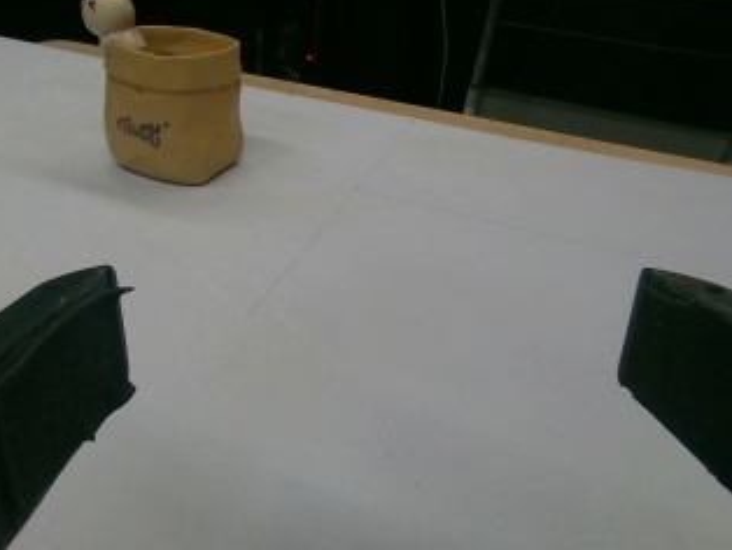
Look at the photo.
gripper opening for the yellow sack-shaped holder (mm) ... 77
the yellow sack-shaped holder distance from viewpoint (mm) ... 274
